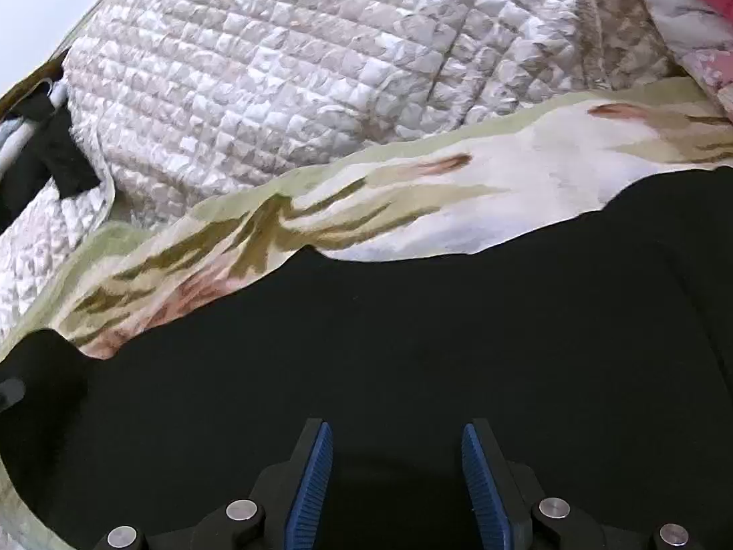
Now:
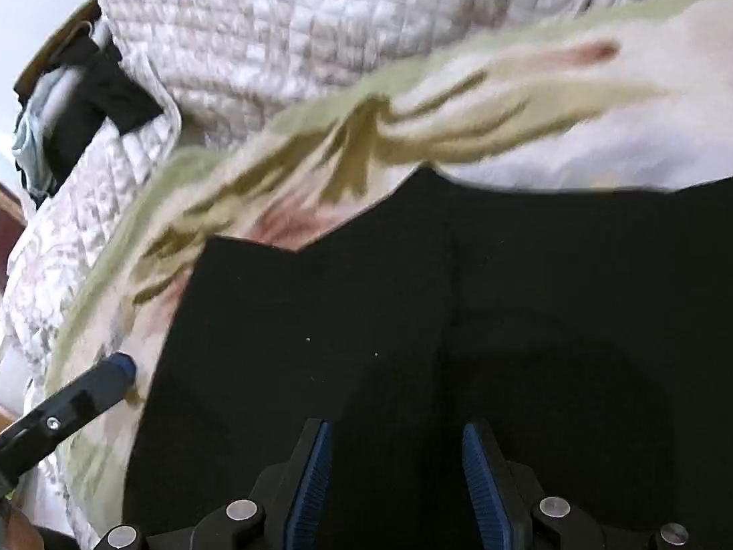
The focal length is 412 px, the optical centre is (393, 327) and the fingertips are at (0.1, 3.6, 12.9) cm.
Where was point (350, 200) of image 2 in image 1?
[253, 275]
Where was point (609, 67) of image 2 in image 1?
[459, 173]
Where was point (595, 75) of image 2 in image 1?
[445, 180]
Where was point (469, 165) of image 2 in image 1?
[341, 249]
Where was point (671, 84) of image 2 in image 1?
[499, 184]
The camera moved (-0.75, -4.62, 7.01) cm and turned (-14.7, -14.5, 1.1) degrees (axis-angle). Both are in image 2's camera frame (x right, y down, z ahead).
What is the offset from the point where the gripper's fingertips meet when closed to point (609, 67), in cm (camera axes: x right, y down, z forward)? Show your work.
Match in image 1: (459, 173)
Lens distortion: too large to triangulate
Estimated depth: about 18.9 cm
Right of the camera: about 13.2 cm
Down from the camera: about -16.0 cm
Offset = (right, down, depth) - fingertips = (13.2, -16.0, 18.9) - (0.1, 3.6, 12.9) = (13.1, -19.6, 6.0) cm
Is that point where the fingertips would close? no
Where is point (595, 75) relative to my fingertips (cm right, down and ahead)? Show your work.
Match in image 1: (445, 180)
Lens distortion: too large to triangulate
Estimated depth: about 18.5 cm
Right of the camera: about 11.7 cm
Down from the camera: about -14.7 cm
Offset = (right, down, depth) - fingertips = (11.7, -14.7, 18.5) - (0.1, 3.6, 12.9) = (11.6, -18.3, 5.6) cm
Is that point where the fingertips would close? no
